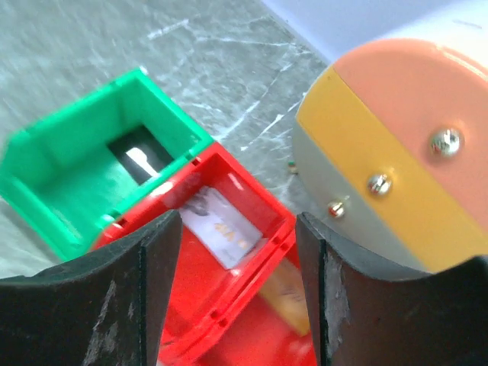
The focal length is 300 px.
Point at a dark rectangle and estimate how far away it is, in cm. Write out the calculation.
Location: (138, 150)
Edges: (124, 166), (156, 139)
Size in pixels = √((156 − 124)² + (166 − 139)²) = 42 px
Actual size ≈ 5.2 cm
Distance = focal length × actual size / size in pixels = 300 × 5.2 / 42 = 37.1 cm
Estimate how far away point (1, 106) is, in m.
0.348
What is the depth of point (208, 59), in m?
0.464
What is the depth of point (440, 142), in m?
0.222
